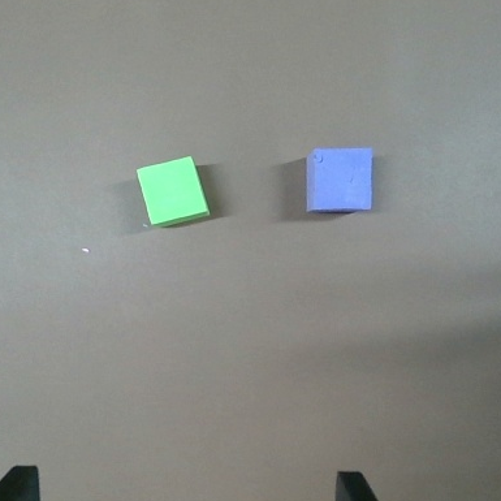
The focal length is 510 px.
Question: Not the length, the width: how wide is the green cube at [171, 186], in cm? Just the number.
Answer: 5.9

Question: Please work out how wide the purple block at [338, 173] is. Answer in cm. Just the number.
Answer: 6.5

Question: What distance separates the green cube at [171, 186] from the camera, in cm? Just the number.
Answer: 52.4

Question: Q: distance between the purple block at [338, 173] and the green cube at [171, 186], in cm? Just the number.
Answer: 17.3

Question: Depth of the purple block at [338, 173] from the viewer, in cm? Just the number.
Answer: 51.7

